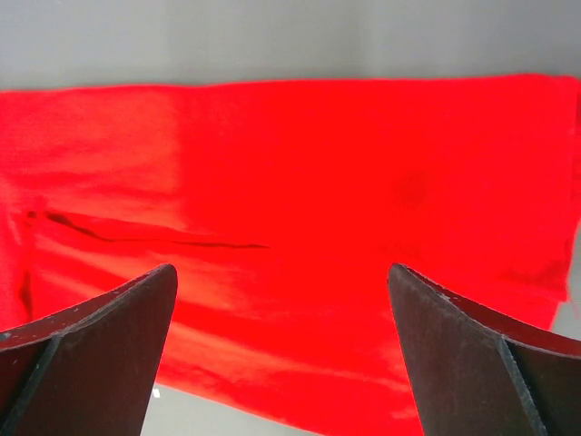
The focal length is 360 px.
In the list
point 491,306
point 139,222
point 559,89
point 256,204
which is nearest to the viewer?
point 559,89

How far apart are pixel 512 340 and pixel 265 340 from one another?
199 mm

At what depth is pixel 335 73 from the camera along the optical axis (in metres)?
0.208

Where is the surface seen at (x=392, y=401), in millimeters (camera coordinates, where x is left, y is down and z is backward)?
(-67, 118, -232)

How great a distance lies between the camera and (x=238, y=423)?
274mm

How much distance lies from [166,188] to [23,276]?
0.182 metres

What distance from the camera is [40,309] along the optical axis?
324mm

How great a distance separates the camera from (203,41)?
0.755 feet

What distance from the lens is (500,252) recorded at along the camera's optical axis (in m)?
0.195

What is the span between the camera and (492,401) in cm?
7.4

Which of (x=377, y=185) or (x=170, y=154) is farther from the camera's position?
(x=170, y=154)

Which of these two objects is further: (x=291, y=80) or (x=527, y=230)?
(x=291, y=80)

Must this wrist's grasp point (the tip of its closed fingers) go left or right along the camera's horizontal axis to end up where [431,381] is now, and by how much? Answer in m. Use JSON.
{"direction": "right", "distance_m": 0.046}

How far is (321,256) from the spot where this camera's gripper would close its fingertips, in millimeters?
83

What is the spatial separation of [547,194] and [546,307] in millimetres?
62

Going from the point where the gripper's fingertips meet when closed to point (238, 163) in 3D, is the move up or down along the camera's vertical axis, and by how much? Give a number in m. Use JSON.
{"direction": "up", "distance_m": 0.059}

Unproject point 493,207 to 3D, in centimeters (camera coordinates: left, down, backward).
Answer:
(-11.1, -0.7, -19.3)

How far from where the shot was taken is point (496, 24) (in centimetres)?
17.9

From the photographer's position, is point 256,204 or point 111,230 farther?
point 111,230

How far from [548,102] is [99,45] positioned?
11.36 inches

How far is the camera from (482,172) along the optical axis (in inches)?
7.55

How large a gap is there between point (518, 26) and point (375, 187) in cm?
10.6

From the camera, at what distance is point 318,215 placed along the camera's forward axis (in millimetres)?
225

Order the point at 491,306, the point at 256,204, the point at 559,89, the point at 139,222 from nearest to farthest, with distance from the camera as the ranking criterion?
the point at 559,89 → the point at 491,306 → the point at 256,204 → the point at 139,222

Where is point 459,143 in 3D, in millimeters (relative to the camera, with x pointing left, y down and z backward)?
(-92, -43, -193)

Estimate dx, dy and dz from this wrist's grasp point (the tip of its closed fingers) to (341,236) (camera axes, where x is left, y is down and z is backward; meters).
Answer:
(-0.036, -0.010, -0.074)

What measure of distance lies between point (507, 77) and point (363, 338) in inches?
6.67
